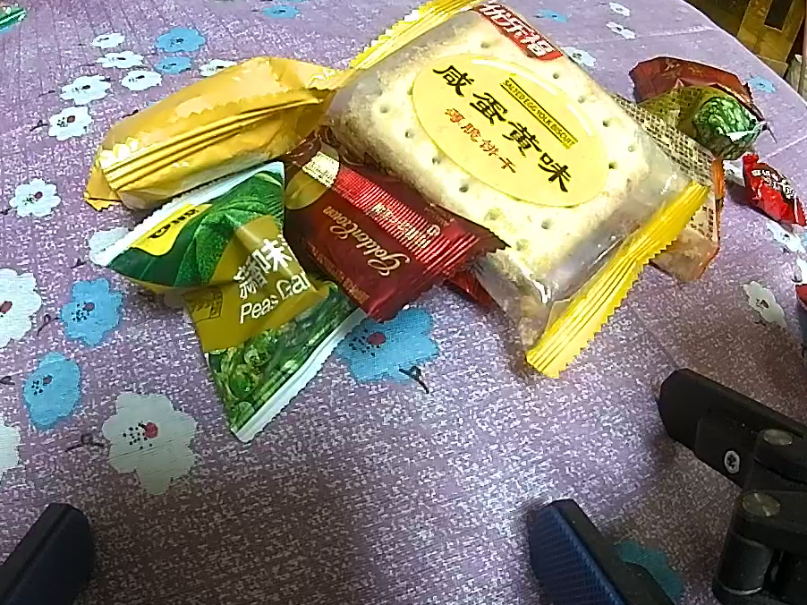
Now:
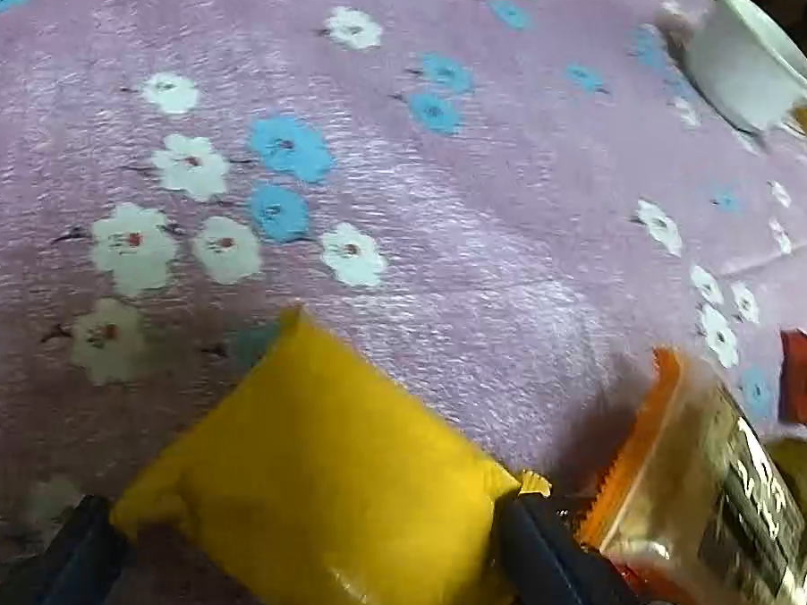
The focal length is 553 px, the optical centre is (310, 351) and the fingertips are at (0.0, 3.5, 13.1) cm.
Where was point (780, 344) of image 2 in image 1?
[629, 74]
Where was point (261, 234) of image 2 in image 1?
[162, 73]
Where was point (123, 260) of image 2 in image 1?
[79, 94]
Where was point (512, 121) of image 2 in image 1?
[341, 4]
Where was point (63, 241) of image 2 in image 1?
[43, 95]
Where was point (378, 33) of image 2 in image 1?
out of view
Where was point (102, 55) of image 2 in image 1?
[64, 36]
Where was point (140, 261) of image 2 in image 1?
[89, 93]
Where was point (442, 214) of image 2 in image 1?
[281, 44]
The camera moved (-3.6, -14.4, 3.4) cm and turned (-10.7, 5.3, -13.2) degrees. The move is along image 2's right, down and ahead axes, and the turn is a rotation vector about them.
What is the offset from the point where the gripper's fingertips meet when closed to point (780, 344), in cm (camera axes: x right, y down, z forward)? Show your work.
Match in image 1: (629, 74)
Lens distortion: too large to triangulate
Depth by eye ≈ 18.8 cm
Right of the camera ≈ 22.0 cm
Down from the camera ≈ -0.3 cm
From the fingertips = (right, down, depth) − fingertips = (22.0, -0.3, 18.8) − (0.0, 3.5, 13.1) = (22.0, -3.8, 5.7) cm
Is that point where the fingertips would close? no
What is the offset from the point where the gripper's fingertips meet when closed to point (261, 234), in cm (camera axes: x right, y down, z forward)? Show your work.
Match in image 1: (162, 73)
Lens distortion: too large to triangulate
Depth by eye ≈ 15.0 cm
Right of the camera = (x − centre x) × depth / focal length = (261 − 310) × 15.0 / 553 = -1.3 cm
Down from the camera = (y − centre y) × depth / focal length = (234 − 351) × 15.0 / 553 = -3.2 cm
From the fingertips = (right, down, depth) − fingertips = (-1.3, -3.2, 15.0) − (0.0, 3.5, 13.1) = (-1.3, -6.7, 1.9) cm
Is that point where the fingertips would close? no
